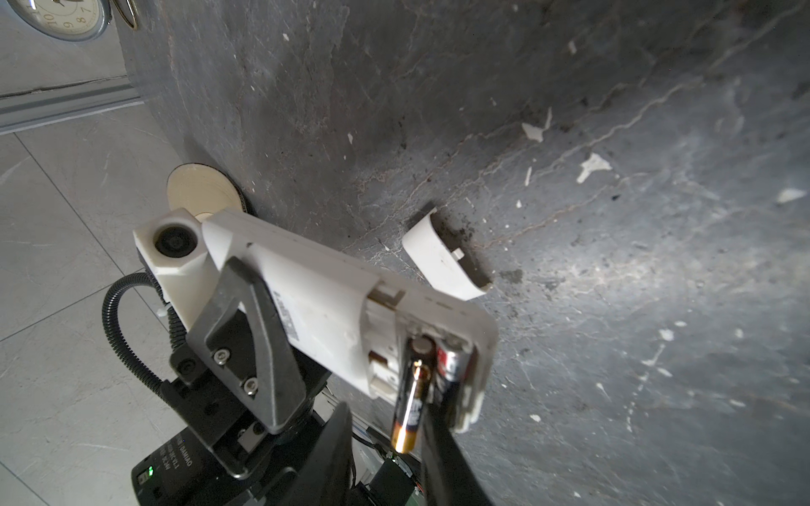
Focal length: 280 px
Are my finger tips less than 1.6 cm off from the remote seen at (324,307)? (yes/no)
No.
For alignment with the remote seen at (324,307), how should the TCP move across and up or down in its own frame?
Left by 1.9 cm; up by 3.2 cm.
